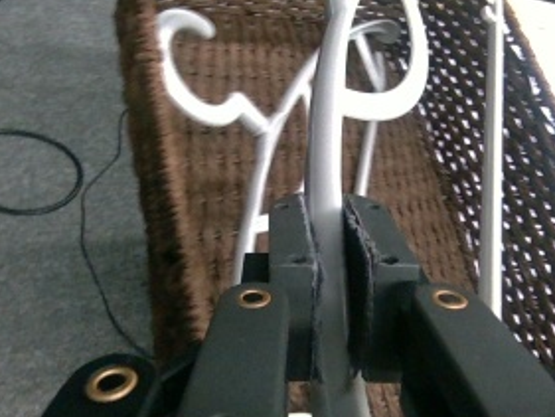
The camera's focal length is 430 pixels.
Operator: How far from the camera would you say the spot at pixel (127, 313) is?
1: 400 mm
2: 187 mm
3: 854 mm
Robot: 3: 854 mm
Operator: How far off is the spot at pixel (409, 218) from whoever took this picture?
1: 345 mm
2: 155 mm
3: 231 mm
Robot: 1: 345 mm
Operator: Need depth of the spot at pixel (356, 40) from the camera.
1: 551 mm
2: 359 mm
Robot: 2: 359 mm
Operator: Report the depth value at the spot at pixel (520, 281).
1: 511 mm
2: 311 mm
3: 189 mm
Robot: 2: 311 mm
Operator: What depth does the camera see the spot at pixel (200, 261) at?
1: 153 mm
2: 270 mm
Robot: 1: 153 mm
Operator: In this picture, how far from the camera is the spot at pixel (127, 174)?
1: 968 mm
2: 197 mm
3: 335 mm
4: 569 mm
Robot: 1: 968 mm
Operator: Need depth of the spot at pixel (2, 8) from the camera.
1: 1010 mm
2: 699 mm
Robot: 1: 1010 mm
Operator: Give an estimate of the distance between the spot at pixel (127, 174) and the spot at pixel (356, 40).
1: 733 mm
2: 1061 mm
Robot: 1: 733 mm
